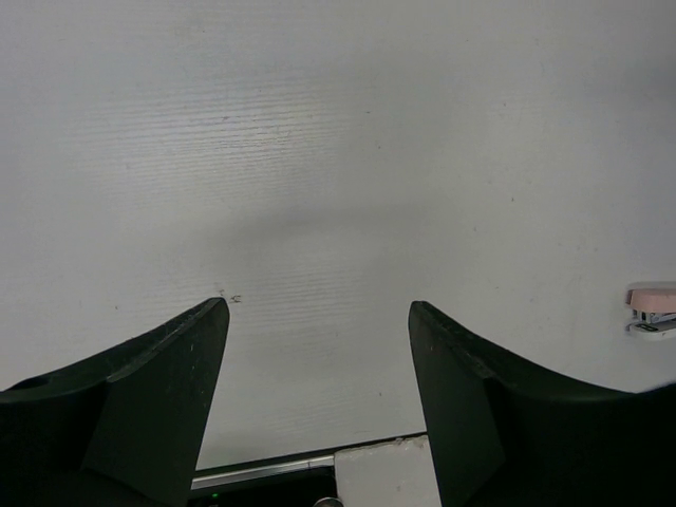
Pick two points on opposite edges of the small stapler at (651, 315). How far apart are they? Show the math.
Physical span ~ 4.4 cm
Edge pixels: (651, 288), (651, 340)
Apparent span = 340 - 288 = 52 px
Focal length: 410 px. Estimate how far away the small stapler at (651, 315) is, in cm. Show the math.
Distance = focal length * physical span / apparent span = 410 * 4.4 / 52 = 34.7 cm
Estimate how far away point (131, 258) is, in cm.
29.1
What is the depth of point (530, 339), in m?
0.355
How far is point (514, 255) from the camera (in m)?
0.339
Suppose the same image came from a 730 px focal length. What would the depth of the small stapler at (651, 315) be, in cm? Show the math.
Distance = focal length * physical span / apparent span = 730 * 4.4 / 52 = 61.8 cm
